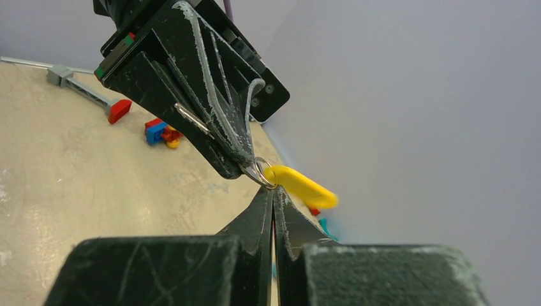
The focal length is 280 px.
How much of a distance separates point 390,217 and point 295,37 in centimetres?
58.1

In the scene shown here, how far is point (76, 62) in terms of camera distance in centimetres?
66.1

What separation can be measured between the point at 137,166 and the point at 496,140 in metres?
0.709

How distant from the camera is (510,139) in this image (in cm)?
51.0

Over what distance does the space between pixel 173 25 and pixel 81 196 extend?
18.06 inches

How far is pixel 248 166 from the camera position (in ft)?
0.407

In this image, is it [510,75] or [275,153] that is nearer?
[510,75]

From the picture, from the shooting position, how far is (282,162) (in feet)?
2.853

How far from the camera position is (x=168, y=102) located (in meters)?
0.131

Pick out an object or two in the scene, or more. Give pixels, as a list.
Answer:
- yellow-tagged keyring (259,171)

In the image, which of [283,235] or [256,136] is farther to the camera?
[256,136]

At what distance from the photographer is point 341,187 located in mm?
762

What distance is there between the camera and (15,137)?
18.39 inches

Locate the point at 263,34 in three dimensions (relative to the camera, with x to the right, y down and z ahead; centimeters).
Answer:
(-4.0, -38.9, 87.5)

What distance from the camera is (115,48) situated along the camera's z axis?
14.2 centimetres

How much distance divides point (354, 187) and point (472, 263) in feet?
0.969

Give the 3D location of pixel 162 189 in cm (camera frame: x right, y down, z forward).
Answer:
(-23.2, 6.6, 56.5)

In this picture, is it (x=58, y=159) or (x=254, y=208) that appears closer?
(x=254, y=208)
